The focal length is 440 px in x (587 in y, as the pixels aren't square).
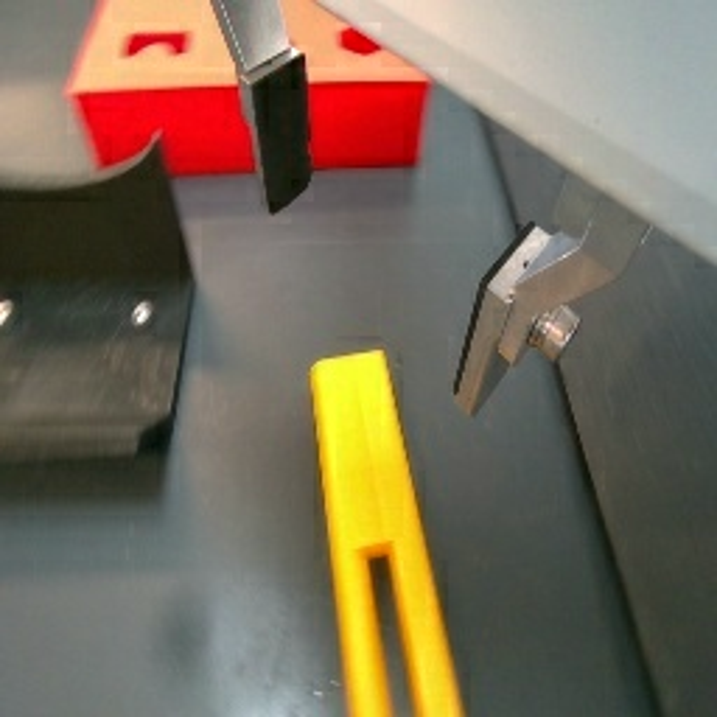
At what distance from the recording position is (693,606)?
0.17m

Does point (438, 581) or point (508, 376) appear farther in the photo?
point (508, 376)

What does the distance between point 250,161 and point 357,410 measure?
17.4 centimetres

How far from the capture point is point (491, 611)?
0.612 ft

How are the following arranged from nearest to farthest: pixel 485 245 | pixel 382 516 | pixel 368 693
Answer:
pixel 368 693 → pixel 382 516 → pixel 485 245

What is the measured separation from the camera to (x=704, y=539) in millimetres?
169

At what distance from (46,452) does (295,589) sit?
110 mm

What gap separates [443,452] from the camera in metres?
0.22

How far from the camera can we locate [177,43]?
1.011 ft

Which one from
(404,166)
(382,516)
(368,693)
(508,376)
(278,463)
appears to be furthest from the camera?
(404,166)

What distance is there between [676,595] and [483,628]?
0.247 ft

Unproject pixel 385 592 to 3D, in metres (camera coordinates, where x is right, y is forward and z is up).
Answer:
(0.015, 0.189, -0.076)

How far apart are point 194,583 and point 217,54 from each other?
0.25 meters

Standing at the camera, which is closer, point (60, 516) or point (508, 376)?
point (60, 516)

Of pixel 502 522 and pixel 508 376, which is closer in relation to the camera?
pixel 502 522

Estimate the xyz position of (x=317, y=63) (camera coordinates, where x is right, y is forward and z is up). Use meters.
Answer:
(-0.022, 0.291, 0.148)

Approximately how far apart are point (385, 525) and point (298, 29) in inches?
10.56

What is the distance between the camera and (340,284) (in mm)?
269

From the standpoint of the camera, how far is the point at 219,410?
0.742 feet

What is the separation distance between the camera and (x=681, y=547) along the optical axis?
0.571 feet

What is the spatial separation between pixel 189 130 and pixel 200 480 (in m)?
0.18

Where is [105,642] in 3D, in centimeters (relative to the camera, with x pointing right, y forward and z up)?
(-9.9, 17.6, -8.7)

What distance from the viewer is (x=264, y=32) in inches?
5.75
